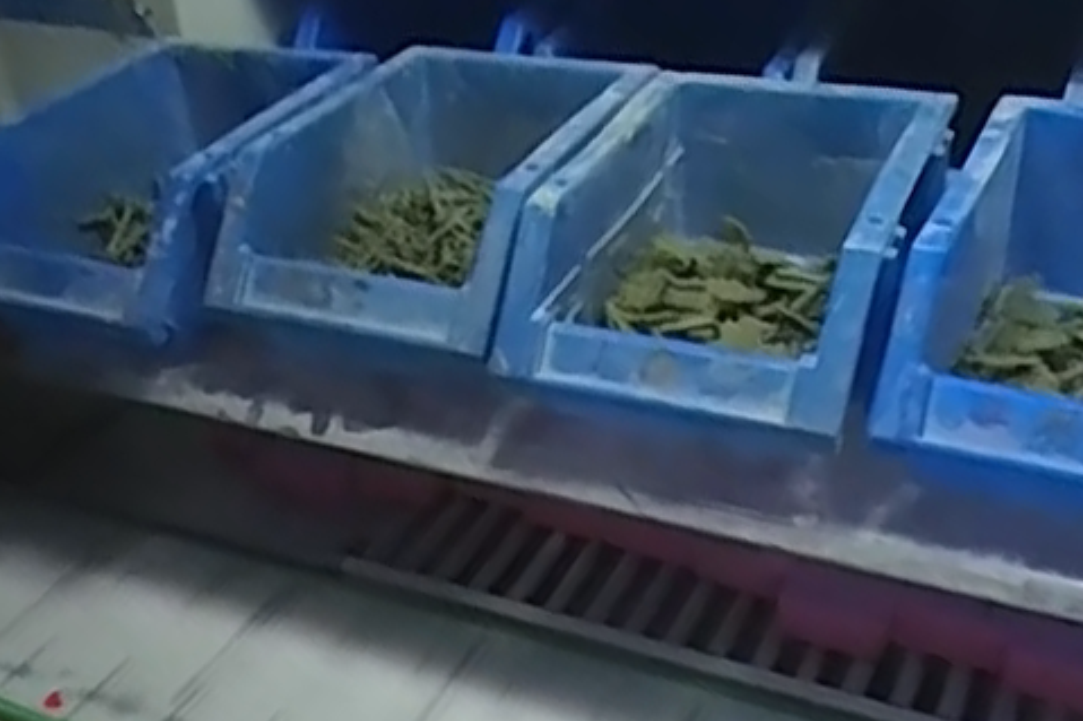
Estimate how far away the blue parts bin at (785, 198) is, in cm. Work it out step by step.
Opposite edges: (530, 195), (894, 259)
Physical size: about 13.9 cm
Size in the image = sqrt((894 - 530)^2 + (259 - 195)^2) = 370 px
Focal length: about 1310 px
Distance = focal length * physical size / size in the image = 1310 * 13.9 / 370 = 49.2 cm
